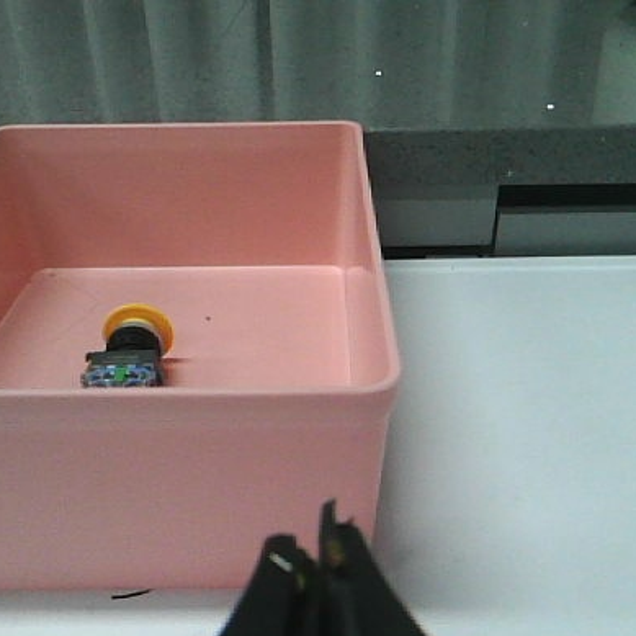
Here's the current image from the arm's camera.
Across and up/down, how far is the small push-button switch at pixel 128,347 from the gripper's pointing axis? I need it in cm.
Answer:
Move the gripper 9.6 cm to the left and 6.5 cm down.
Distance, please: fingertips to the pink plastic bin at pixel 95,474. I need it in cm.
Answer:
Distance is 18.3 cm.
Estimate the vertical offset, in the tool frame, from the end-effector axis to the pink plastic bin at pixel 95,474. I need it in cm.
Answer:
The up/down move of the end effector in its own frame that lines it up with the pink plastic bin at pixel 95,474 is 6.2 cm down.
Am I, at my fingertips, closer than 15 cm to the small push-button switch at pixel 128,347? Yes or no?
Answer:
No.
